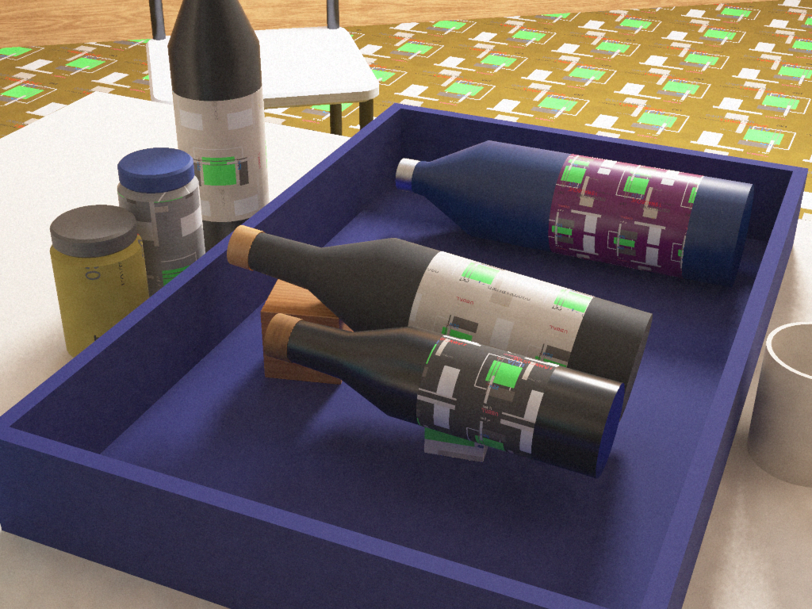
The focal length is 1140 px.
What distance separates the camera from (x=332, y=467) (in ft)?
2.48

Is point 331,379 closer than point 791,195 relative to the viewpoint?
Yes

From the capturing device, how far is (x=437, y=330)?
76.0 cm

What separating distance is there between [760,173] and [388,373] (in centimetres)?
47.7

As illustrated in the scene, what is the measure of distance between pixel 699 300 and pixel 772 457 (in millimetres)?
224

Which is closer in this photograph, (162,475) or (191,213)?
(162,475)

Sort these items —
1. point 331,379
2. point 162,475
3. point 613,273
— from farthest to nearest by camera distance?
1. point 613,273
2. point 331,379
3. point 162,475

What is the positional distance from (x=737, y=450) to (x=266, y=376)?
340 millimetres

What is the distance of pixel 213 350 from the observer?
0.88 meters

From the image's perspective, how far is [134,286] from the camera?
0.84m

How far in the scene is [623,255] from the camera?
0.96m

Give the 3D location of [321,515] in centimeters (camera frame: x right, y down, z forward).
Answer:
(-5.3, 13.2, 71.6)

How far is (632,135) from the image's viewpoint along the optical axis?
3.21m

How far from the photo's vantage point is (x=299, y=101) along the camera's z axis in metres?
2.18

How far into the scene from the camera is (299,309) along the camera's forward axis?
0.82m

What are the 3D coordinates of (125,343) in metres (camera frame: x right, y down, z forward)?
(-0.189, 0.026, 0.769)

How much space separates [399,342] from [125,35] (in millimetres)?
3496
